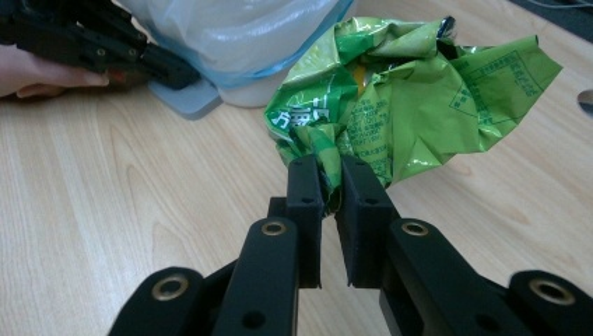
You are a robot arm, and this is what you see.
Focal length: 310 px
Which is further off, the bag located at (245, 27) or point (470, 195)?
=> Point (470, 195), it's more distant.
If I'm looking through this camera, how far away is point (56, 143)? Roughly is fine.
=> 25 cm from the camera.
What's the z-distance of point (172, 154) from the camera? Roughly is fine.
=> It's about 25 cm away.
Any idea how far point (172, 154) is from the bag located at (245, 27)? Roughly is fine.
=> I get 12 cm.
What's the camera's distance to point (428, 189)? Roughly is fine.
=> Roughly 23 cm.
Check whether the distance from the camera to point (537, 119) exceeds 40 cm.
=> No.
